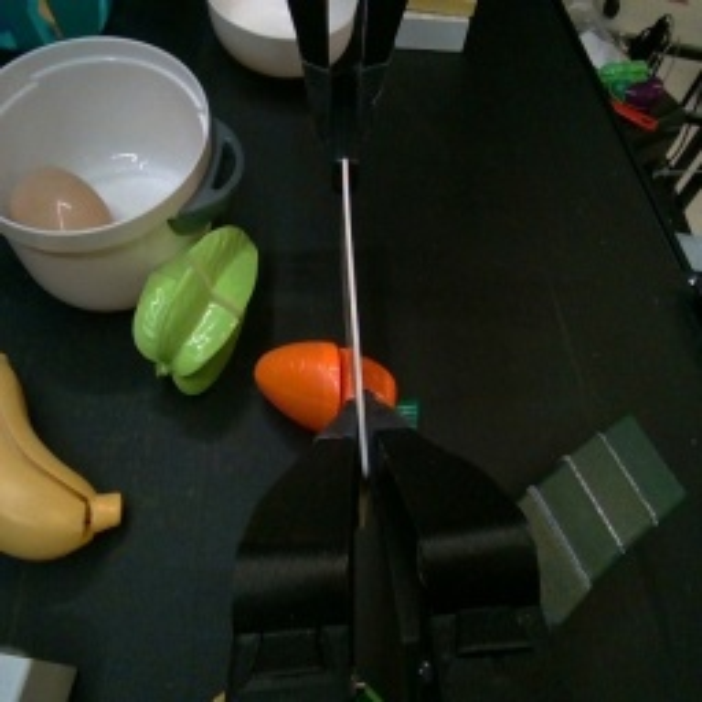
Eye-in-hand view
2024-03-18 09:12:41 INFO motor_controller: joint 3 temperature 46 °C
The egg located at (67, 201) is how far from the camera (inches)? Round it.
9
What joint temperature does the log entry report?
46 °C
Tell me the distance from the viewpoint to pixel (308, 324). In inches, please. Round it.
10
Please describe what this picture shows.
The picture shows a black gripper holding a thin, blade-like object above a dark table with a toy carrot, a green star fruit, a banana, a green block with pale lines, and a white pot containing an egg.
Depth of the banana located at (42, 494) from the viewer (inches)? Round it.
7
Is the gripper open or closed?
The gripper is closed on a thin strip-like object.
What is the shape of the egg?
The egg is oval.
